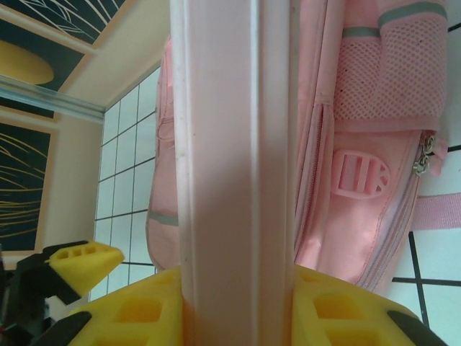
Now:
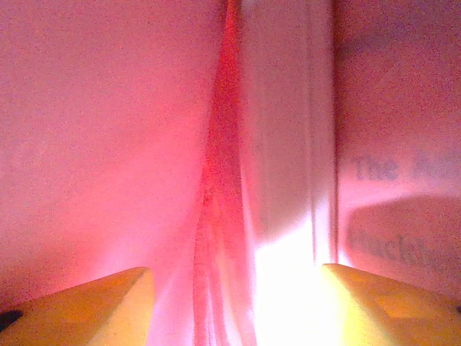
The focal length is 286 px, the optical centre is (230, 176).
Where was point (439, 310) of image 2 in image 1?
on the gripper
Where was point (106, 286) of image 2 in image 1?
on the gripper
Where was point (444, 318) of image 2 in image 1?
on the gripper
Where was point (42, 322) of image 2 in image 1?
on the gripper
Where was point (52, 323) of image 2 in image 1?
on the gripper
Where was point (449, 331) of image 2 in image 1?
on the gripper
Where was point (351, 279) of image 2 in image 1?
on the gripper
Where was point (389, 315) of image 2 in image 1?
on the gripper
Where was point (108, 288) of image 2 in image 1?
on the gripper
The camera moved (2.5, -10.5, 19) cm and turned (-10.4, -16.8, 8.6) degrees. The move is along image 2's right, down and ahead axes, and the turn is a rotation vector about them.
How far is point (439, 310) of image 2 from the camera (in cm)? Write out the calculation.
Same point in image 1: it moves with the camera, so can't triangulate
Depth by eye ~ 6.2 cm
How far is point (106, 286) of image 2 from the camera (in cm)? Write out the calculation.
Same point in image 1: it moves with the camera, so can't triangulate
Depth by eye ~ 7.6 cm
